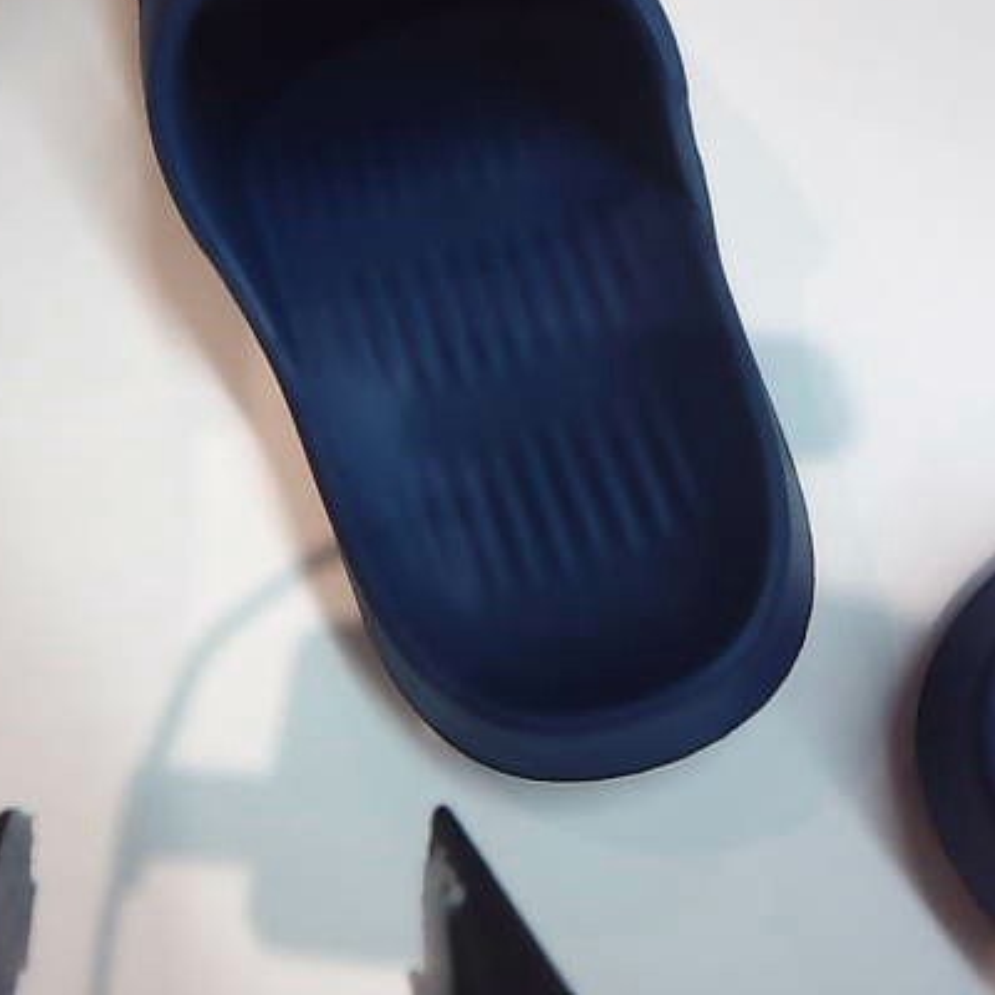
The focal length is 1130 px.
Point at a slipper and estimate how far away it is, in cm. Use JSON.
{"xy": [416, 85], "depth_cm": 25.2}
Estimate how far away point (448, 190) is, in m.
0.241
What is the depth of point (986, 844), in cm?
17.9
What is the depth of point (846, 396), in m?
0.229
